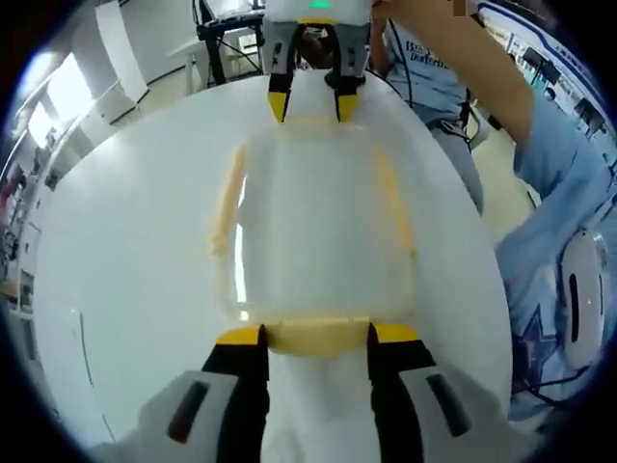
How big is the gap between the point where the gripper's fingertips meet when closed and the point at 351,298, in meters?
0.040

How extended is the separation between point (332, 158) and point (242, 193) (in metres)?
0.100

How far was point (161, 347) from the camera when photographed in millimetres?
126

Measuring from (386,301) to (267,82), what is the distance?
393 millimetres

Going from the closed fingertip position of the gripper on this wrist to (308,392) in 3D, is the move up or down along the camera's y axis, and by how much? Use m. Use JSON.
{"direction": "down", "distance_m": 0.072}

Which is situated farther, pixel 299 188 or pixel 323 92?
pixel 323 92

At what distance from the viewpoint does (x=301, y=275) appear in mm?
149

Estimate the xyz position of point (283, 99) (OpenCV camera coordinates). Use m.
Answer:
(-0.031, -0.134, 0.176)

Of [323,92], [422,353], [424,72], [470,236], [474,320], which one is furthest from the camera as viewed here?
[424,72]

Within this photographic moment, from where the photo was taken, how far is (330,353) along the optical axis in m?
0.103

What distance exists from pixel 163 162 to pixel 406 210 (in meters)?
0.313

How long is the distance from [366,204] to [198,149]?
0.223 metres

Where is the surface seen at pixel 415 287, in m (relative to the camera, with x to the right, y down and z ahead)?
(0.086, 0.048, 0.152)

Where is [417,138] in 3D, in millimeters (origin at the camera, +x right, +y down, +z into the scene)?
(141, -125, 230)

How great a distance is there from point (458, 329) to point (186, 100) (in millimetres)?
558

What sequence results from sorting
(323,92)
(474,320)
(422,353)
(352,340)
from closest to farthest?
(422,353)
(352,340)
(474,320)
(323,92)

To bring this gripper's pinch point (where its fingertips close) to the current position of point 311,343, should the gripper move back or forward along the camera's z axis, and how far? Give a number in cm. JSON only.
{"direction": "back", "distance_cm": 2.1}

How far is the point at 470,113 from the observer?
64.2cm

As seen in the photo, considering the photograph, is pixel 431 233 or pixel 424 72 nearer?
pixel 431 233

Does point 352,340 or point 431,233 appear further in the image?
point 431,233

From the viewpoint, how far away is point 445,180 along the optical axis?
0.201 m

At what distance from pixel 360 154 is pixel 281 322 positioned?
0.186 m

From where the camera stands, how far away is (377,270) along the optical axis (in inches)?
6.24

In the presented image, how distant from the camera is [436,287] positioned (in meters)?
0.151

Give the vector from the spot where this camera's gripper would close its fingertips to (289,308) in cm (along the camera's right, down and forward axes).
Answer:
(-1.5, 0.5, 1.3)

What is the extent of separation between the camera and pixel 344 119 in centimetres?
20.0

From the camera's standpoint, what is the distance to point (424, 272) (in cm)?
15.7
